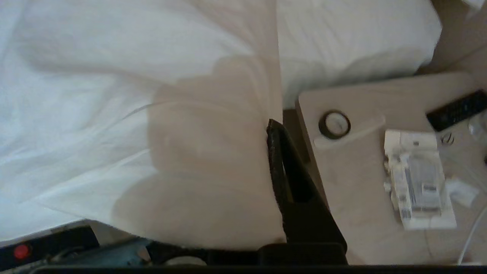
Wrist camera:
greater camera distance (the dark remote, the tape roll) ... the dark remote
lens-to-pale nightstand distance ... 455 millimetres
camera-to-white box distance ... 459 millimetres
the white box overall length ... 187 millimetres
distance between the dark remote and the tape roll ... 312 millimetres
